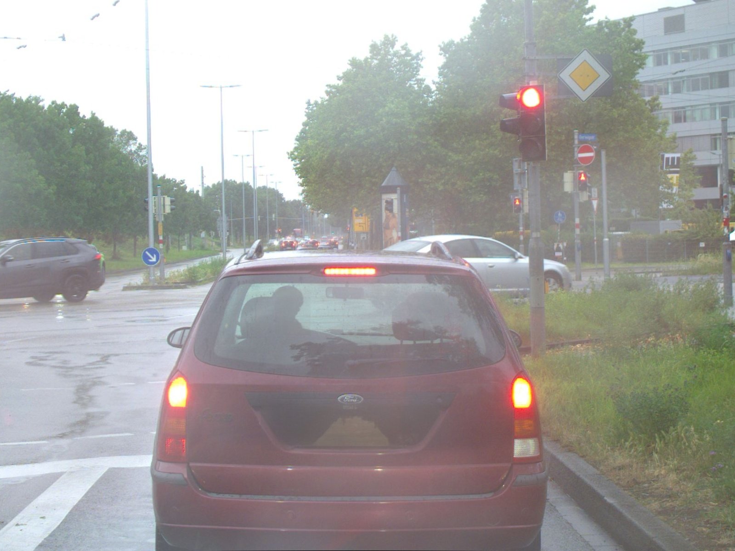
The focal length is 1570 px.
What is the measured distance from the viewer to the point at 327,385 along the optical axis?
20.1 feet

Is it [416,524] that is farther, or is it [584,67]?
[584,67]

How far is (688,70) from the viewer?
7.15 meters

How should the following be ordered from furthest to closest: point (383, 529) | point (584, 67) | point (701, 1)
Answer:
point (584, 67), point (701, 1), point (383, 529)

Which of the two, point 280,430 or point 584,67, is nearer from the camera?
point 280,430

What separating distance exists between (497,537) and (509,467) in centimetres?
27

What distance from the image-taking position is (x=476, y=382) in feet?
20.0

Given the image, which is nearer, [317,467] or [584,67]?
[317,467]

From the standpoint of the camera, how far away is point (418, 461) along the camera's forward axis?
6.09 metres

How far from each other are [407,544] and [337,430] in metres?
0.51

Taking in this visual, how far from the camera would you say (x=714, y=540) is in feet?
24.6

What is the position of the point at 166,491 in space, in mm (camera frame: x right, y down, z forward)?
(-777, 831, 6079)

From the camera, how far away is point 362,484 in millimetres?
6088

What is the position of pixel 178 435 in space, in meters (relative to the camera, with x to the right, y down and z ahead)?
(-0.74, 0.62, 6.14)

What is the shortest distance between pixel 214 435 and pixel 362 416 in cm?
58

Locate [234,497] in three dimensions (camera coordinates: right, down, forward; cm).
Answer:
(-51, 85, 607)

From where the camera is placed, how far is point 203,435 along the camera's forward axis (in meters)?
6.12

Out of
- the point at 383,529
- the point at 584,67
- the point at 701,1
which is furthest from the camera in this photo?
the point at 584,67

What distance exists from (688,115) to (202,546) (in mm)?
2959

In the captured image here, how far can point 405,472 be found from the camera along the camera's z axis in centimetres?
607

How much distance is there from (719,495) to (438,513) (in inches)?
115

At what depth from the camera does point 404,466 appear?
239 inches

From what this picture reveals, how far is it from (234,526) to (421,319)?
1.08m
